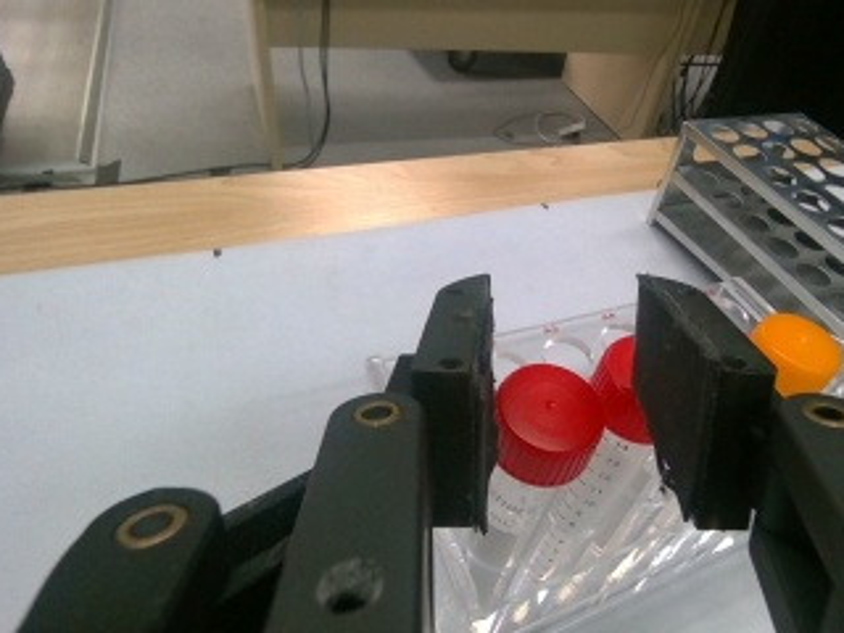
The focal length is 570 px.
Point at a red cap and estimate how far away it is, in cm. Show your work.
Position in the image: (549, 415)
Endpoints: (549, 365), (549, 486)
Apparent size = 486 - 365 = 121 px
True size ≈ 2.0 cm
Distance = focal length × true size / apparent size = 570 × 2.0 / 121 = 9.4 cm
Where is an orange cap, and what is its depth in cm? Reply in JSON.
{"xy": [792, 338], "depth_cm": 13.6}
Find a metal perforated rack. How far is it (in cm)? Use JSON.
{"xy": [792, 214], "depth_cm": 28.4}
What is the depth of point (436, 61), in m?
2.23
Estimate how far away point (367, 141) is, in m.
1.71
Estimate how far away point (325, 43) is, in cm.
131.1
